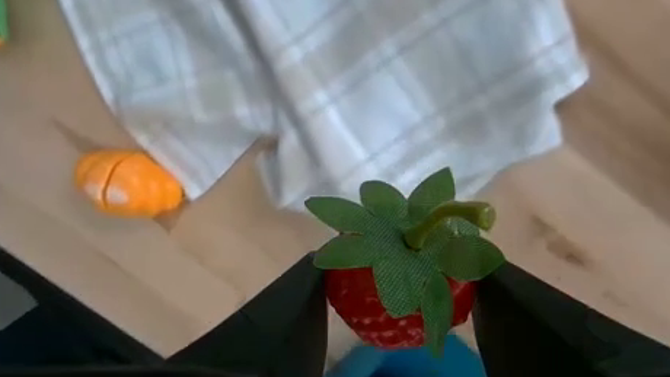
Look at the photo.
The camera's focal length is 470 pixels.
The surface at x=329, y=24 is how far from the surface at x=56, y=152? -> ~22.3 cm
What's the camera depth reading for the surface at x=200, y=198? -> ~33.4 cm
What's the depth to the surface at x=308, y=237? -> ~32.6 cm
